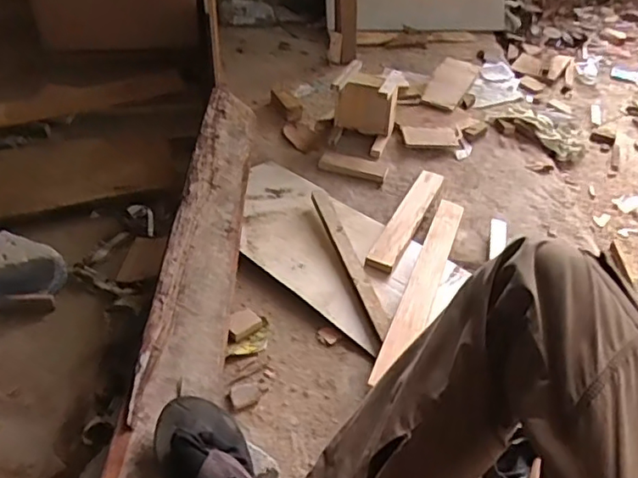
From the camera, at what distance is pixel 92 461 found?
2.330 feet

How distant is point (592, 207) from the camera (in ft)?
4.348

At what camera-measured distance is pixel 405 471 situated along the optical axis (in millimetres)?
535

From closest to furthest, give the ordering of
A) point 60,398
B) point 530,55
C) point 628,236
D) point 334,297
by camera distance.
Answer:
point 60,398 → point 334,297 → point 628,236 → point 530,55

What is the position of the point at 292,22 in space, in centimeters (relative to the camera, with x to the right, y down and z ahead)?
(-8.6, -69.6, 183.6)

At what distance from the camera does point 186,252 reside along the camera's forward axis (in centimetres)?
86.8

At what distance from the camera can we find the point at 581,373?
0.464 m

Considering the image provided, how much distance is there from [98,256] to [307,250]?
0.384 meters

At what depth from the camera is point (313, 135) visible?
1.390 m

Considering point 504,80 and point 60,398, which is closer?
point 60,398

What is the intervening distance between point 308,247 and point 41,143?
643 millimetres

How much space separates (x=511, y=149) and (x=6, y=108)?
1.155 m

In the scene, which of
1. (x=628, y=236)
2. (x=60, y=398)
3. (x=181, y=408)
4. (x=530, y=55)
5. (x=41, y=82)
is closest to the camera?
(x=181, y=408)

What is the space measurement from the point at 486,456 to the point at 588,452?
0.131 meters

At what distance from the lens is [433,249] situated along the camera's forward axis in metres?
1.069

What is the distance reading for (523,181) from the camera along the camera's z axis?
1322 mm

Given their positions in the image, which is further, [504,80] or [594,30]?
[594,30]

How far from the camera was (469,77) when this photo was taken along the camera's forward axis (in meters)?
1.621

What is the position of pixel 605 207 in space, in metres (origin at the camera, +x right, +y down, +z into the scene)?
(0.668, -0.074, 1.333)

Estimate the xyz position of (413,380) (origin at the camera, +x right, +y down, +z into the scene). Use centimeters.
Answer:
(9.4, 14.0, 56.8)

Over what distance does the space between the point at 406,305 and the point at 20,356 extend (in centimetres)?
61.3

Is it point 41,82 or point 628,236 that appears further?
point 41,82

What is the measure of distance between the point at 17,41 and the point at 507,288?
140.2 centimetres
